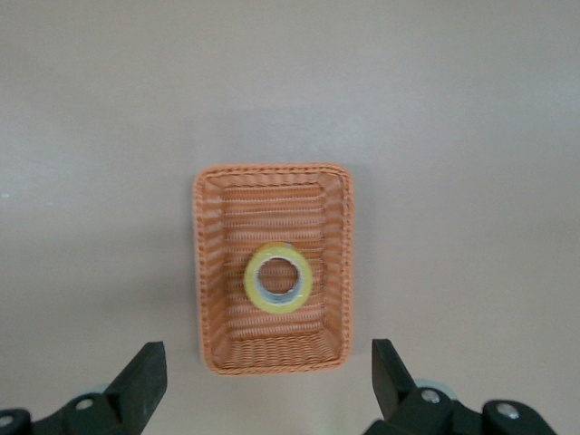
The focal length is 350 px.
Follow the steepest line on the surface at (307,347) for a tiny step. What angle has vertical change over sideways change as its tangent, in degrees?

69

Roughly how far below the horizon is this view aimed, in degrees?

82

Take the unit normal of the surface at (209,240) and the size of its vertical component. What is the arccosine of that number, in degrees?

66

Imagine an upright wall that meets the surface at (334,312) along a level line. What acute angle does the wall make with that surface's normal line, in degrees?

67

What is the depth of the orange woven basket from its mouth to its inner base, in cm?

6.6

